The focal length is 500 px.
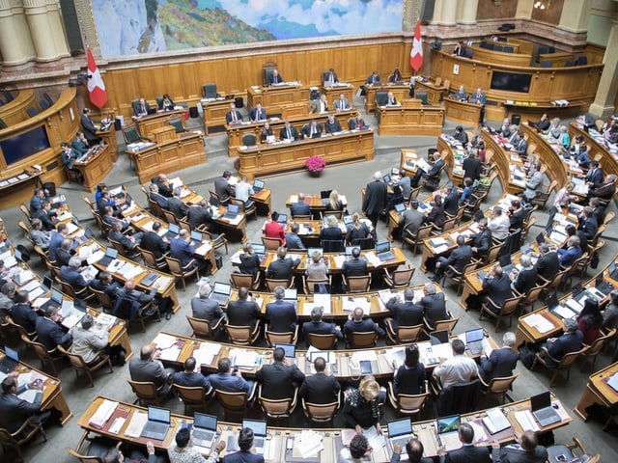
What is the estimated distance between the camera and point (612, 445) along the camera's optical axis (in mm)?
7230

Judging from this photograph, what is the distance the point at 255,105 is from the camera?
731 inches

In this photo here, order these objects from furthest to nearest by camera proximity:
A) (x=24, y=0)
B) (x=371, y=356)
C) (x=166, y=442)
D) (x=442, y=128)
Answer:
(x=442, y=128) > (x=24, y=0) > (x=371, y=356) > (x=166, y=442)

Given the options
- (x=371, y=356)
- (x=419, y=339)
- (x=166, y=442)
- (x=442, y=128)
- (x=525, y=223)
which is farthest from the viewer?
(x=442, y=128)

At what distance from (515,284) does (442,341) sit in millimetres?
2493

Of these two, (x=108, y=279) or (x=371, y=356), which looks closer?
(x=371, y=356)

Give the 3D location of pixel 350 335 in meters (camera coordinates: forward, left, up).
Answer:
(8.09, -0.66, -1.68)

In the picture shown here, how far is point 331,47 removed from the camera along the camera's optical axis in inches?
819

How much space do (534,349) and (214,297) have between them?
5.55 meters

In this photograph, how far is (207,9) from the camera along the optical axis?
18281 millimetres

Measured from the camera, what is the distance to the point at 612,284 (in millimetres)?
9086

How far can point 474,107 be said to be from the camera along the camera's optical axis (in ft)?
61.0

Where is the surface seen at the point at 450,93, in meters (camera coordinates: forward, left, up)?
(20.44, -5.77, 5.66)

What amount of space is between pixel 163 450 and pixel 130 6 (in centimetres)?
1585

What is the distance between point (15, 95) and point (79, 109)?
82.7 inches

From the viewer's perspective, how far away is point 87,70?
17.2 meters

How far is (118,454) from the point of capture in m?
5.69

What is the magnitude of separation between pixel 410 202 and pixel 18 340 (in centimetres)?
918

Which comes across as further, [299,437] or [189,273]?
[189,273]

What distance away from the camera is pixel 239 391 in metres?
7.01

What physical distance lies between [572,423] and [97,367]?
7.48 m

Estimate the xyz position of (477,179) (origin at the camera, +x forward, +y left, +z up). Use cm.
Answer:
(1378, -464, 142)

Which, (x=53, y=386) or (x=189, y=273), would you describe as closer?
(x=53, y=386)
